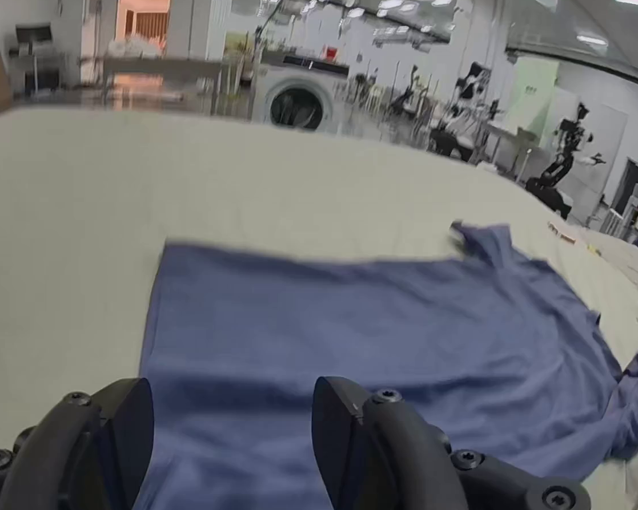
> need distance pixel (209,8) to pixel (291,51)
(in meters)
5.08 m
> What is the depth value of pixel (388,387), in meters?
0.27 m
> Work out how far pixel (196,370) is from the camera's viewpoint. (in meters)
0.22 m
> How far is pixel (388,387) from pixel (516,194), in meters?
1.14 m
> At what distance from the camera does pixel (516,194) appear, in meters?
1.11 m
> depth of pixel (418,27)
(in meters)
6.89 m
